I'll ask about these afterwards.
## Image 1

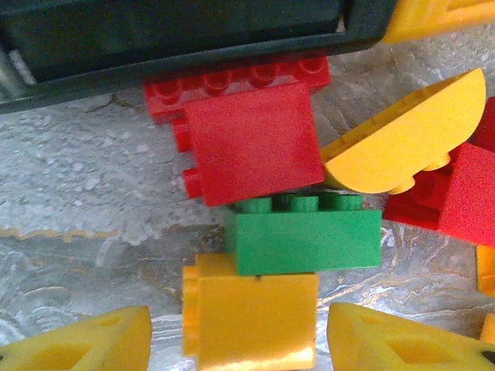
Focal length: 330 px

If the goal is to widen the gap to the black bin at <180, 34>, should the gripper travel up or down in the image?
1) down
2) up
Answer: 1
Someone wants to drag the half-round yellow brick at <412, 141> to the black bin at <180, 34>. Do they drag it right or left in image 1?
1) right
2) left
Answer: 2
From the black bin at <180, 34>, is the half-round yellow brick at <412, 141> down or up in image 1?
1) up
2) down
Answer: 2
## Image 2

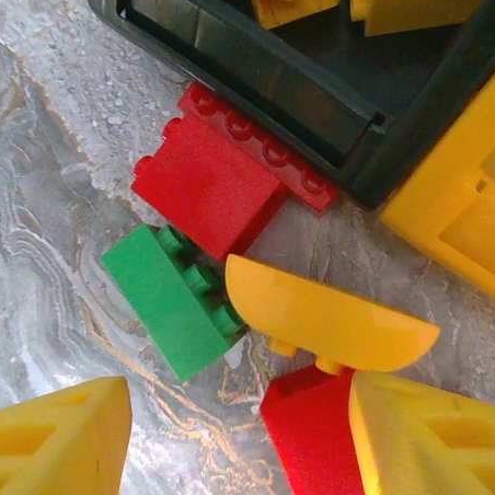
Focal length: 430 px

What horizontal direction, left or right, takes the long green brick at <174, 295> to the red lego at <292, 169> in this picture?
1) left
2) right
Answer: 2
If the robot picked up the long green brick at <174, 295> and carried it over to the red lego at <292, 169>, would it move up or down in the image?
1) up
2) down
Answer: 1
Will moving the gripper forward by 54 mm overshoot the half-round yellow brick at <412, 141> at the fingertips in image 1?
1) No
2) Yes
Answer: 2
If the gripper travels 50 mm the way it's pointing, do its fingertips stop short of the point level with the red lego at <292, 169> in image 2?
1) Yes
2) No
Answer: 1
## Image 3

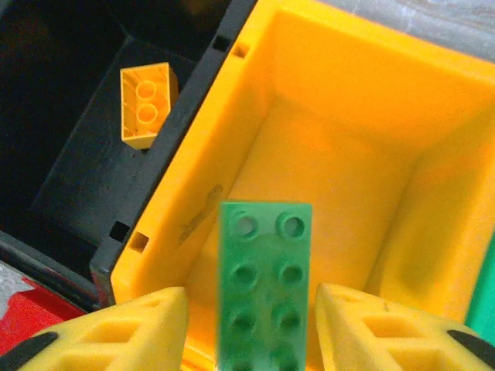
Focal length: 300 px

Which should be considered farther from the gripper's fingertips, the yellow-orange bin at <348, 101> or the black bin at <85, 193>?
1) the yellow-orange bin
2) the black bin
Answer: 2
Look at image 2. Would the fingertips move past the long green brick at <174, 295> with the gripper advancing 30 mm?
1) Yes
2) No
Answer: 2
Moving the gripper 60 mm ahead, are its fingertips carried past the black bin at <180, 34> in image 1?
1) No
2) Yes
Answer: 2
